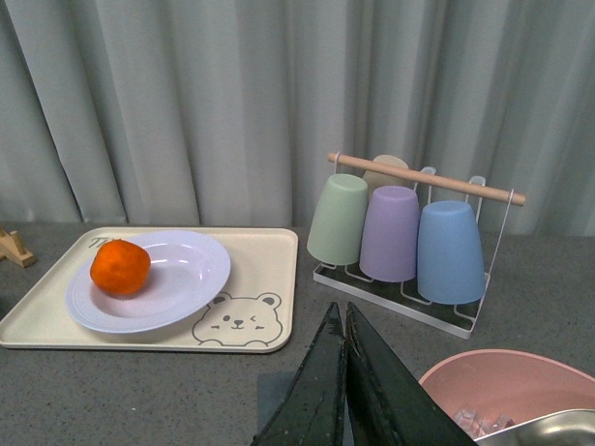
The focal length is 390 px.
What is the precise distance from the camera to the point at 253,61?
572mm

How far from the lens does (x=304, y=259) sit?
0.634 metres

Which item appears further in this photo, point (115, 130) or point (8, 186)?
point (8, 186)

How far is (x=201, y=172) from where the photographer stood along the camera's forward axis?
69.0 centimetres

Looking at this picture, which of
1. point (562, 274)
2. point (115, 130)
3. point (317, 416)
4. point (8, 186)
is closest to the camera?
point (317, 416)

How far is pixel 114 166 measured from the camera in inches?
27.71

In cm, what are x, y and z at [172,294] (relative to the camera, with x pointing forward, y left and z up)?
(55.6, 18.0, -10.3)

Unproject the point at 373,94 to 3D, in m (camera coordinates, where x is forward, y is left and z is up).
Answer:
(0.644, -0.128, 0.216)

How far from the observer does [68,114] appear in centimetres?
61.1

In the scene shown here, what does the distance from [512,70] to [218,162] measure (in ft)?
1.633

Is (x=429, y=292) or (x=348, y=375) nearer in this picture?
(x=348, y=375)

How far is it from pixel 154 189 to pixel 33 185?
0.228m

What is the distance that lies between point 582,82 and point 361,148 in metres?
0.343

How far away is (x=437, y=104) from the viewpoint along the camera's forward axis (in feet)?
2.118

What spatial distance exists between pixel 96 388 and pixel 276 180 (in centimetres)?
41.0

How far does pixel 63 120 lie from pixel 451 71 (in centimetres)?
62.4

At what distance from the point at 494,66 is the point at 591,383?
1.466 feet

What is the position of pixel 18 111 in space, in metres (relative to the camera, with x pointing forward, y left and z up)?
(0.625, 0.453, 0.181)

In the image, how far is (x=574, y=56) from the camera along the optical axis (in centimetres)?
54.9

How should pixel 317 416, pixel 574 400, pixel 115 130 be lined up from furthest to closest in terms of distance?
pixel 115 130, pixel 574 400, pixel 317 416

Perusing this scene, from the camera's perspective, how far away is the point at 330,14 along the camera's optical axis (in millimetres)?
551

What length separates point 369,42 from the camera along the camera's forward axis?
1.976 ft

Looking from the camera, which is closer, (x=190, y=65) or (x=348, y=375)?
(x=348, y=375)
